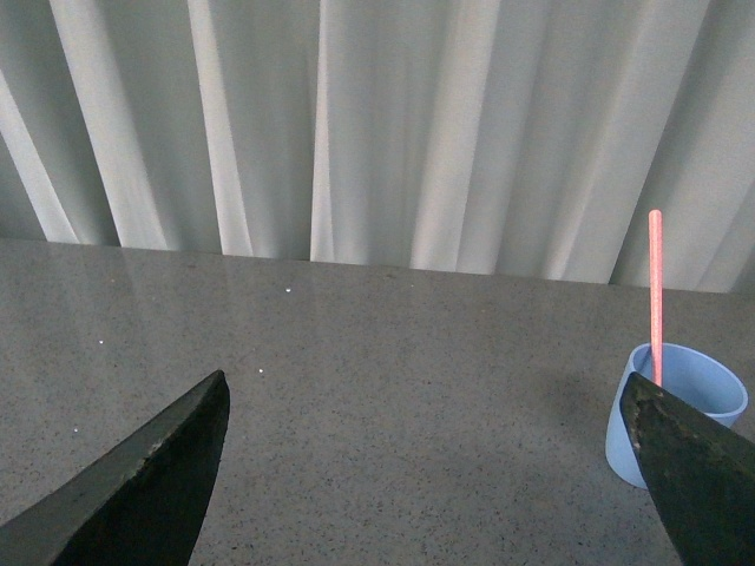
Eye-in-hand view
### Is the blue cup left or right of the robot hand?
Going by the photo, right.

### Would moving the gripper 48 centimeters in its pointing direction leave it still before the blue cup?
nope

